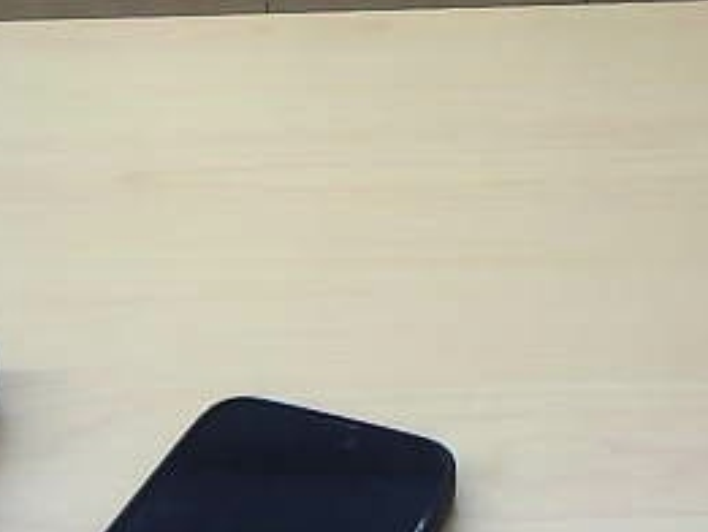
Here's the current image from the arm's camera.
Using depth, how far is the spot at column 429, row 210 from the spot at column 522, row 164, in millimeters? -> 59 millimetres
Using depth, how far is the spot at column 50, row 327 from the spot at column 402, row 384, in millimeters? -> 132 millimetres
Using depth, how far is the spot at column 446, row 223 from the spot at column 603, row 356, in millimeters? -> 105 millimetres
